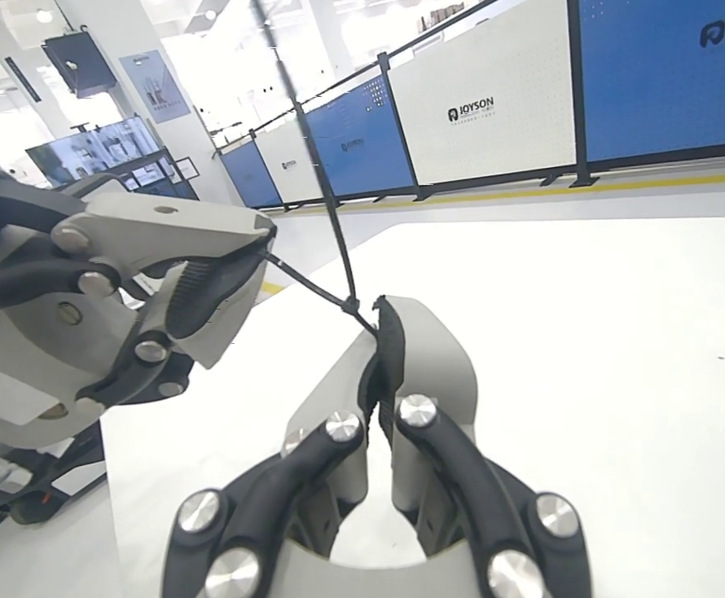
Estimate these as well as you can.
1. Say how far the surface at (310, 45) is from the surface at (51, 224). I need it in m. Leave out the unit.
5.47
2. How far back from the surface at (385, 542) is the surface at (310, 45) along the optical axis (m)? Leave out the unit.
4.46
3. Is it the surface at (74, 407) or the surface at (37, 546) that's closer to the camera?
surface at (74, 407)
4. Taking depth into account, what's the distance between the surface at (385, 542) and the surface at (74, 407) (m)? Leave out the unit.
0.17
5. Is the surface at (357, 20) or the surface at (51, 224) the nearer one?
surface at (51, 224)
